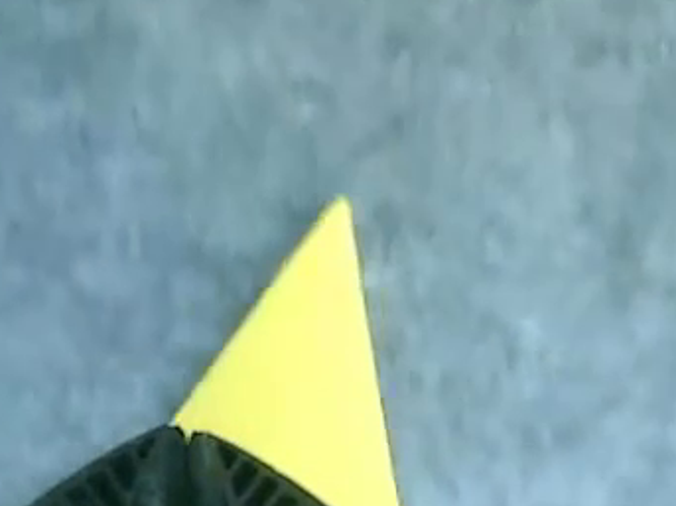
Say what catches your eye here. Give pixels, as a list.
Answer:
- yellow triangle [306, 379]

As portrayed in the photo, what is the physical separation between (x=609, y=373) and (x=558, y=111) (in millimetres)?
40

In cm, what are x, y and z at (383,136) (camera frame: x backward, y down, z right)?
(-13.3, -1.7, 0.7)

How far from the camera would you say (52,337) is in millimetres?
125

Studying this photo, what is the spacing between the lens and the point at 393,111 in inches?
5.27

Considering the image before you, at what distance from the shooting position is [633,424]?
136 mm

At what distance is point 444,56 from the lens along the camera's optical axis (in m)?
0.136

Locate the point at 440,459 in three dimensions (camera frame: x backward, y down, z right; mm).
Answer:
(-132, 31, 15)

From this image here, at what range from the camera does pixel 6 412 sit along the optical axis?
4.86 inches

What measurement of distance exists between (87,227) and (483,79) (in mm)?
62

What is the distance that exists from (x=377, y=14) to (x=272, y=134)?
24 mm

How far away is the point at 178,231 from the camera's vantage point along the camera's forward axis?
12.8 centimetres

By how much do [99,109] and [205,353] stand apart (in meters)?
0.039

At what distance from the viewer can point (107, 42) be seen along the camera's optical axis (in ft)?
0.422

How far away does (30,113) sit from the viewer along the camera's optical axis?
0.126 meters
